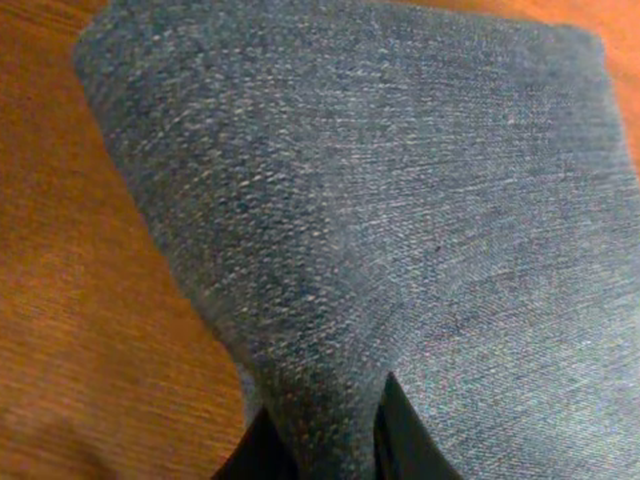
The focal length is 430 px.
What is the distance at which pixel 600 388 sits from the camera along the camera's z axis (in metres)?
0.18

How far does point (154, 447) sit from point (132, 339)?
3.7 cm

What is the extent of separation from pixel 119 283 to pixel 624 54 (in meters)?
0.27

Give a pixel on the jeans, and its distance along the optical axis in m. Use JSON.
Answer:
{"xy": [420, 228], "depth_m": 0.163}

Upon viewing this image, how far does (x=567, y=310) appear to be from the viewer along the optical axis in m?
0.18

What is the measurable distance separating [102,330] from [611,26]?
0.939 feet

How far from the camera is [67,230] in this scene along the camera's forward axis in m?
0.15

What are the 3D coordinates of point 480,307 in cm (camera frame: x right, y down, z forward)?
(6.4, 2.7, 16.9)

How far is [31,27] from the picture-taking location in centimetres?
16.0

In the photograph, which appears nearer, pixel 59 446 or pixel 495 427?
pixel 59 446

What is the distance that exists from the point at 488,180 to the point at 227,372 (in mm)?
127

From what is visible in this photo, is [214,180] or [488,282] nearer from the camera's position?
[214,180]

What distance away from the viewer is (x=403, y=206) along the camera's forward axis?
16.2cm

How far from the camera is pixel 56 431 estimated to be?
14.2cm

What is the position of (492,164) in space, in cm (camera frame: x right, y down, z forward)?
(7.3, -3.2, 17.8)

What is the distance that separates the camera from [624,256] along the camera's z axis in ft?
0.64

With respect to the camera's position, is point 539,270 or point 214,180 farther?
point 539,270

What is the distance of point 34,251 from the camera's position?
0.15 meters
